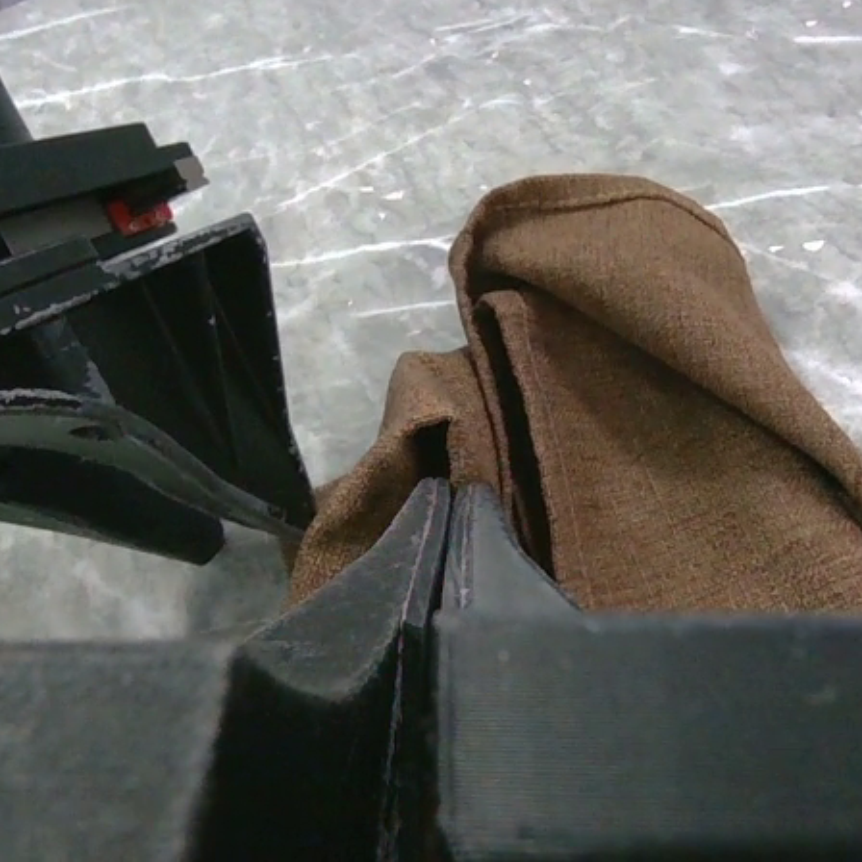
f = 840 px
| lateral correction for the brown cloth at (622, 405) (cm) | right: 3.6 |
